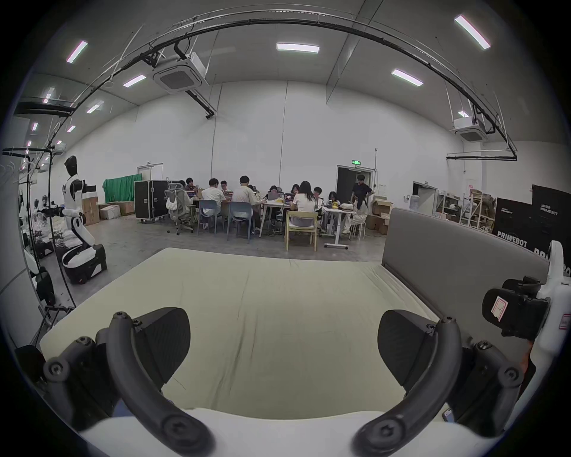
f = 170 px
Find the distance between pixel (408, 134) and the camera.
approx. 528.9 centimeters
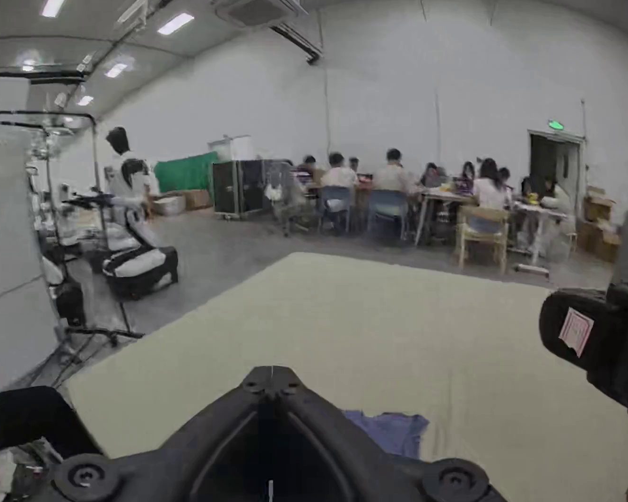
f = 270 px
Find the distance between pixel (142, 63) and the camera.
approx. 597.6 centimeters
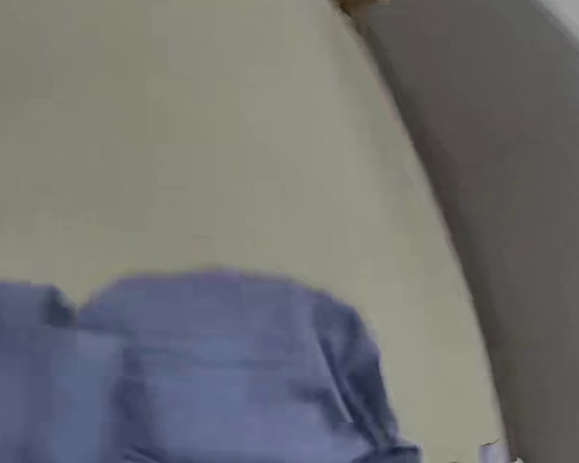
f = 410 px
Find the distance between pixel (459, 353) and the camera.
approx. 58.0 centimeters
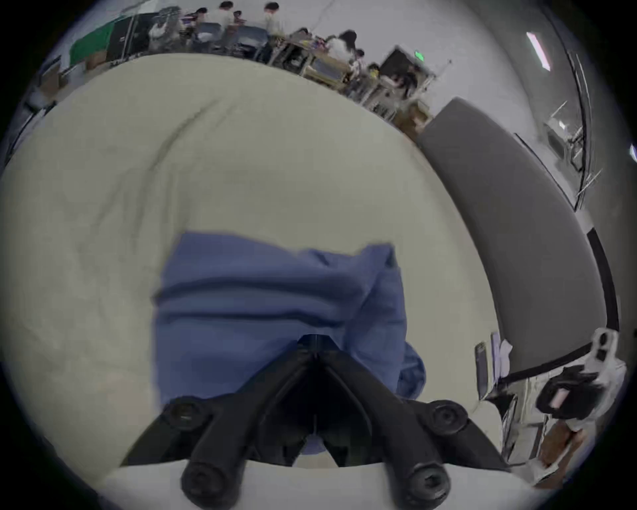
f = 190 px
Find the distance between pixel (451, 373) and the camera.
approx. 24.4 centimeters
